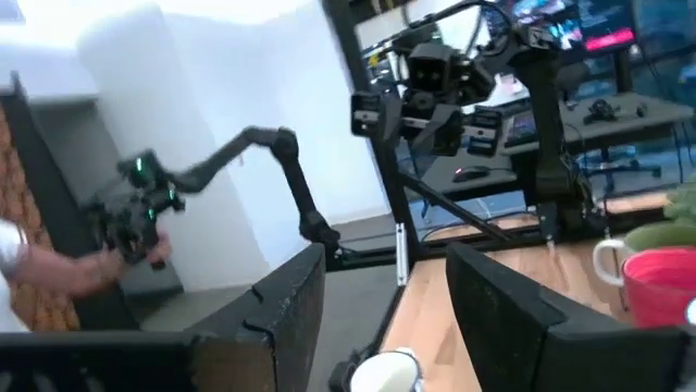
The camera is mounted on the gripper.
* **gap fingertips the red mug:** 387 mm
